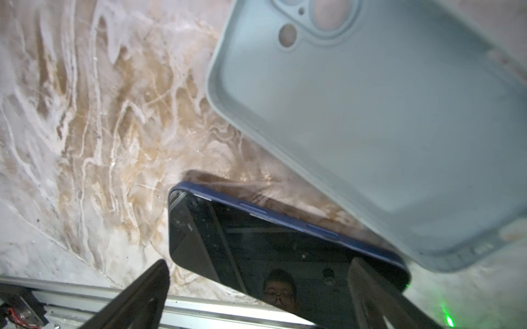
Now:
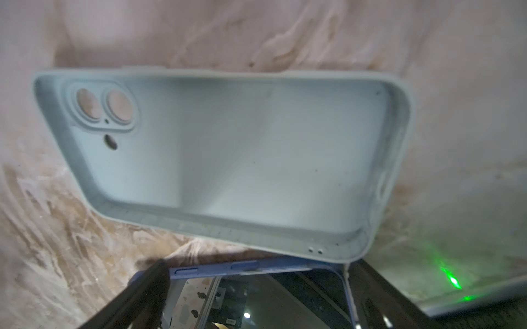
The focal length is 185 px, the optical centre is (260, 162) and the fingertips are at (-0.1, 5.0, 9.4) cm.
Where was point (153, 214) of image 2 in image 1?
[262, 136]
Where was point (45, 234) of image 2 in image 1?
[82, 81]
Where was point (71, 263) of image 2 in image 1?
[92, 130]
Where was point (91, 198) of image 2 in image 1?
[210, 79]
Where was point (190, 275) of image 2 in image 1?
[260, 214]
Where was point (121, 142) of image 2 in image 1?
[300, 43]
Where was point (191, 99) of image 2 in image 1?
[422, 52]
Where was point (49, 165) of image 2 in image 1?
[167, 9]
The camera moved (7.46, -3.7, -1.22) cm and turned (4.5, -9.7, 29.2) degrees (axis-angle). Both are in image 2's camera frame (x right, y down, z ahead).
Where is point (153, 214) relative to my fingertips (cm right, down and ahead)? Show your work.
In image 1: (262, 136)
Lens distortion: small
Without the rotation = (262, 136) rotated by (-4.5, 9.7, -29.2) degrees = (283, 144)
Shift in x = 283 − 153 = 130 px
Pixels from centre = 283 − 260 = 23 px
Depth = (focal length × move right − pixels from centre × move ahead) ÷ shift = (185 × 7.46 − 23 × (-1.22)) ÷ 130 = (1380.1 − (-28.06)) ÷ 130 = 1408.16 ÷ 130 = 10.8 cm
Right of the camera ≈ -6.2 cm
Down from the camera ≈ 2.8 cm
From the fingertips = (right, down, depth) − fingertips = (-6.2, 2.8, 10.8) − (-0.1, 5.0, 9.4) = (-6.1, -2.2, 1.4) cm
Would closing now pinch that exact spot? no
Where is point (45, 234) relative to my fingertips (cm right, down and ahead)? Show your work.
In image 1: (82, 81)
Lens distortion: small
Without the rotation = (82, 81) rotated by (-4.5, 9.7, -29.2) degrees = (125, 182)
Shift in x = 125 − 45 = 80 px
Pixels from centre = 125 − 260 = -135 px
Depth = (focal length × move right − pixels from centre × move ahead) ÷ shift = (185 × 7.46 − (-135) × (-1.22)) ÷ 80 = (1380.1 − 164.7) ÷ 80 = 1215.4 ÷ 80 = 15.2 cm
Right of the camera ≈ -17.7 cm
Down from the camera ≈ 5.5 cm
From the fingertips = (right, down, depth) − fingertips = (-17.7, 5.5, 15.2) − (-0.1, 5.0, 9.4) = (-17.6, 0.5, 5.8) cm
Would closing now pinch that exact spot? no
